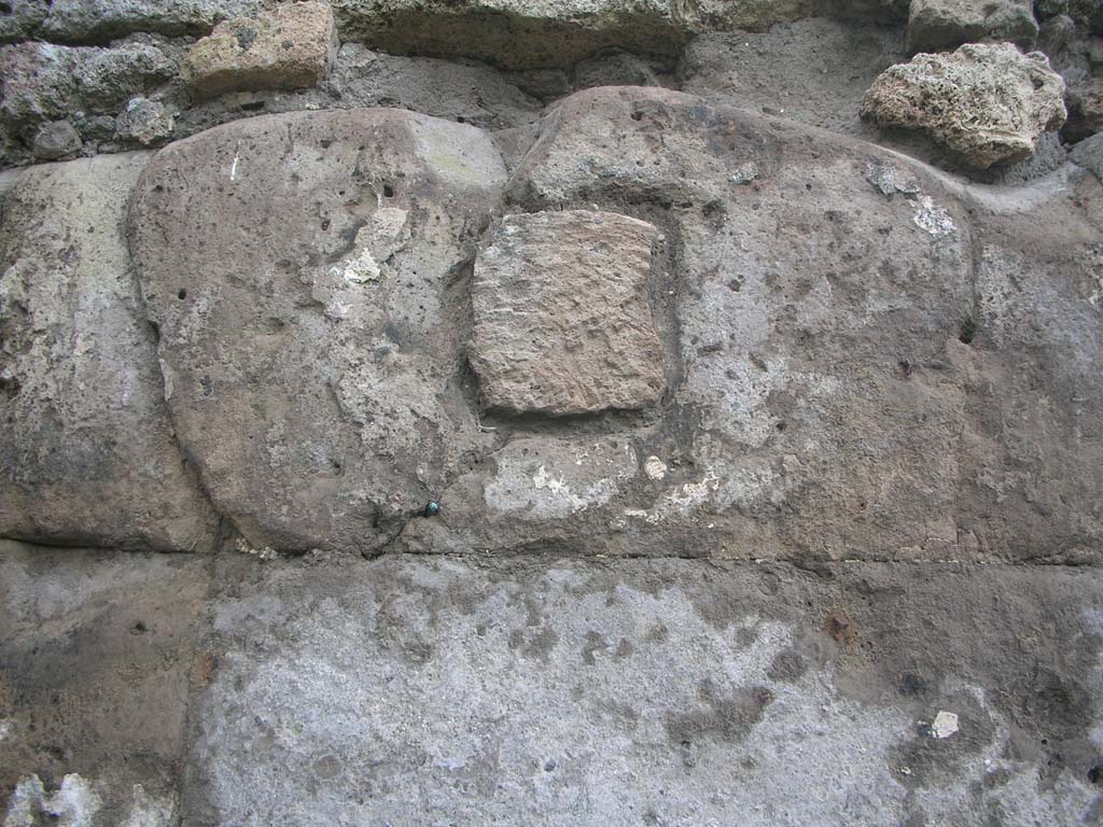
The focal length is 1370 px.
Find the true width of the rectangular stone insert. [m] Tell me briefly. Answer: Best guess: 0.18m.
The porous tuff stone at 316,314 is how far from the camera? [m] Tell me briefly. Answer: Roughly 1.42m.
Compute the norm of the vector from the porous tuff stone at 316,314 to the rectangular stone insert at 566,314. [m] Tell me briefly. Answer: It's about 0.26m.
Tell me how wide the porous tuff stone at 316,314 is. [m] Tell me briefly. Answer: My estimate is 0.33m.
